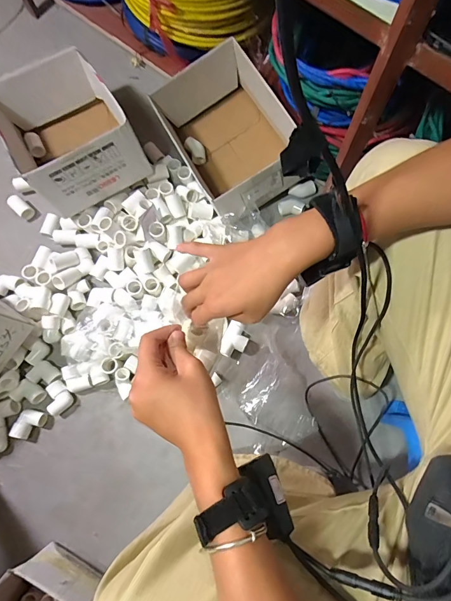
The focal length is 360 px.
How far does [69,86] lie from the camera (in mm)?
937

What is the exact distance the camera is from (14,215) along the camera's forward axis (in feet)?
2.83

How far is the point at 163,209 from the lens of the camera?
2.614 feet

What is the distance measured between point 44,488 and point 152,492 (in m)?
0.20

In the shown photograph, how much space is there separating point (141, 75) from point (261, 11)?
1.086 feet

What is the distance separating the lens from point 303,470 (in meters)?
0.58

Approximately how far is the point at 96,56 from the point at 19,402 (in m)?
0.81

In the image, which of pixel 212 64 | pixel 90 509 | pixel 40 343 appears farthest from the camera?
pixel 212 64

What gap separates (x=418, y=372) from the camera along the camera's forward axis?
0.42m

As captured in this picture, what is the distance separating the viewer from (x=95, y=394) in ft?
2.41

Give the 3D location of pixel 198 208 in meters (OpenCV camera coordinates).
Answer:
(-0.054, -0.195, 0.799)

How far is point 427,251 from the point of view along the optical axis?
0.35 metres

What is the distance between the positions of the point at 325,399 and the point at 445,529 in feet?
1.46

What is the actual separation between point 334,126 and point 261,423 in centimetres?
62.4

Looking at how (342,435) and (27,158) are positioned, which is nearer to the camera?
(342,435)

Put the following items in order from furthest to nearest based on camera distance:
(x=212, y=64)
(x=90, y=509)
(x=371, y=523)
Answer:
(x=212, y=64), (x=90, y=509), (x=371, y=523)

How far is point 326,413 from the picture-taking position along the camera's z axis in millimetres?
689

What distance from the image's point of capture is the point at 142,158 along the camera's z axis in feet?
2.52

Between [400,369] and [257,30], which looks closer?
[400,369]

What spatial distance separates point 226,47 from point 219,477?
85.9 centimetres

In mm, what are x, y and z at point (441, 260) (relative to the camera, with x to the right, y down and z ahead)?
(221, -40, 349)

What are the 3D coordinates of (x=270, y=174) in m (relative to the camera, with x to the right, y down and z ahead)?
(0.093, -0.247, 0.723)

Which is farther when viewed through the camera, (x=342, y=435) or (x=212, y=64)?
(x=212, y=64)
